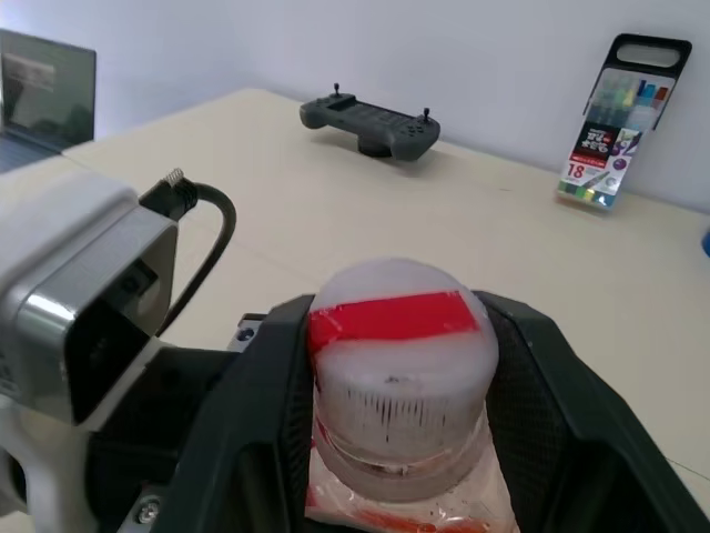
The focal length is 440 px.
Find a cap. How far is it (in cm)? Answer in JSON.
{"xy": [393, 334], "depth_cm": 7.7}
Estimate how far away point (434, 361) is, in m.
0.074
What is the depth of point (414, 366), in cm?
7.3
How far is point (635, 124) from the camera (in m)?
0.504
